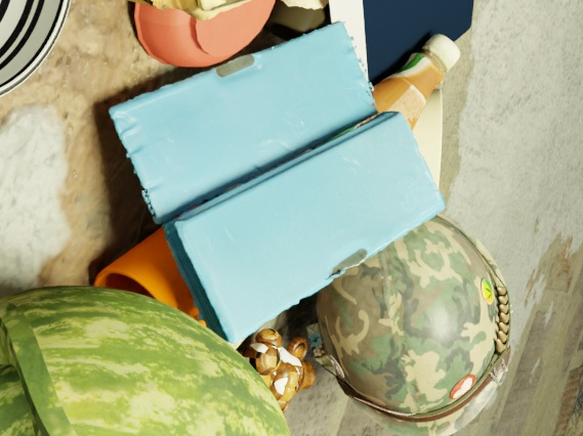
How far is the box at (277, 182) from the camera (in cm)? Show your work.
Edge pixels: (162, 229), (408, 115)
Actual span ≈ 19.2 cm
Span in the image = sqrt((408 - 162)^2 + (229 - 115)^2) = 271 px
Focal length ≈ 940 px
Depth = focal length * actual span / span in the image = 940 * 19.2 / 271 = 66.6 cm
